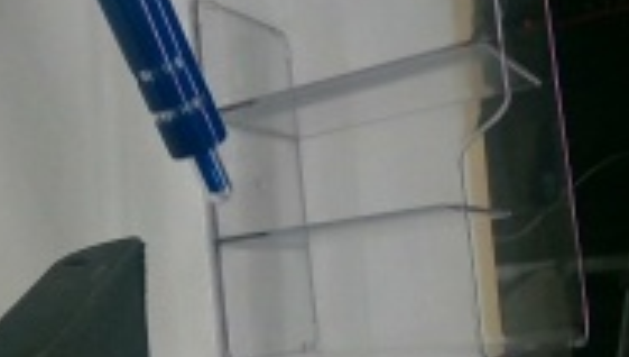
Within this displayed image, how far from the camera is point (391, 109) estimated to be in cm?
20.3

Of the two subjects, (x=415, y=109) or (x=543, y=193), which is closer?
(x=415, y=109)

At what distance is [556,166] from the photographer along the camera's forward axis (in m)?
0.237

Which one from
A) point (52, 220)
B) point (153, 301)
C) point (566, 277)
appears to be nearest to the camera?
point (52, 220)

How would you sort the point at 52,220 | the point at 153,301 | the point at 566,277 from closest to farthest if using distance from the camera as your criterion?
the point at 52,220
the point at 153,301
the point at 566,277

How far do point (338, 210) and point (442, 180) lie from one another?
33 millimetres

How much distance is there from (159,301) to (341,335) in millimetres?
54

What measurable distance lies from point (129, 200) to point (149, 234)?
12mm

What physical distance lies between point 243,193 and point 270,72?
3.8cm

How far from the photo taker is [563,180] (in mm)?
236

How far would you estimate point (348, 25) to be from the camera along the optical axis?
0.213 meters

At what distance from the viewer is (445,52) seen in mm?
196

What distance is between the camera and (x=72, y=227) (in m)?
0.189

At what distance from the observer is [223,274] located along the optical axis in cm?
23.1

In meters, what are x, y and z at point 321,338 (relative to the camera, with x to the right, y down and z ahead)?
(0.002, 0.047, 0.210)

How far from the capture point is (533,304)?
0.758 ft

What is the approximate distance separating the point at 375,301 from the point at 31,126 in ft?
0.330

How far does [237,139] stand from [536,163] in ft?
0.318

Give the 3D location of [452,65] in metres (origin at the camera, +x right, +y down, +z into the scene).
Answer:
(0.036, -0.029, 0.194)

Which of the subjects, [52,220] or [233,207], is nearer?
[52,220]

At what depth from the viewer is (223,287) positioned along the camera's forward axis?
0.757ft

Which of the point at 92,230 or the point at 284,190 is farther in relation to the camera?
the point at 284,190

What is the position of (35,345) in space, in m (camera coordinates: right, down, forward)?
(-0.026, 0.015, 0.066)
